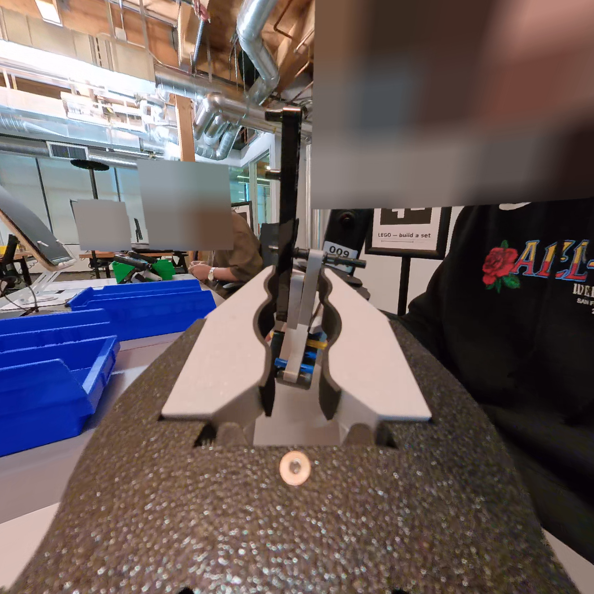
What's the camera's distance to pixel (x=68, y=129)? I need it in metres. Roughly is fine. 4.4 m
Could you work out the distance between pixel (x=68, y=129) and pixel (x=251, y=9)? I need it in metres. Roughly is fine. 4.5 m
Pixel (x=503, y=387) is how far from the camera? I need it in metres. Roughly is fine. 0.3 m
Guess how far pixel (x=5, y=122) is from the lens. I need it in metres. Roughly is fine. 4.0 m
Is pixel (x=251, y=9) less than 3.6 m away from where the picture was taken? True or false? true
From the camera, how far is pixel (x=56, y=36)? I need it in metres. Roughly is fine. 2.3 m
